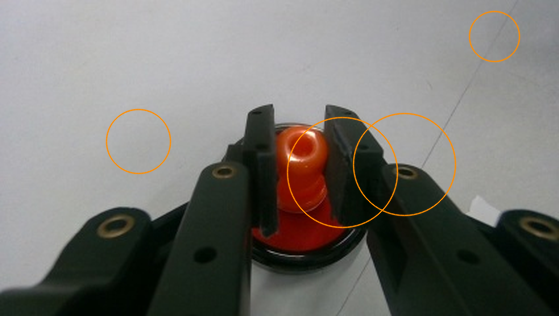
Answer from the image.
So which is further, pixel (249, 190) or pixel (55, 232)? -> Pixel (55, 232).
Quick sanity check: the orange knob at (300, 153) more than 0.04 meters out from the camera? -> Yes.
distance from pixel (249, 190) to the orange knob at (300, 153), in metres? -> 0.03 meters.
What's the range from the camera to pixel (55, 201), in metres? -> 0.13 meters.
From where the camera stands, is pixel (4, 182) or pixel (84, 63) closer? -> Pixel (4, 182).
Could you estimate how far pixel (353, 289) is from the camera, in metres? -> 0.11 meters.
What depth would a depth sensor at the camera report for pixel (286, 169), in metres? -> 0.10 meters.
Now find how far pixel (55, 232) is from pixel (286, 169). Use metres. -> 0.10 meters.
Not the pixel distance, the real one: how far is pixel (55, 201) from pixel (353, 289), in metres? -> 0.13 meters.
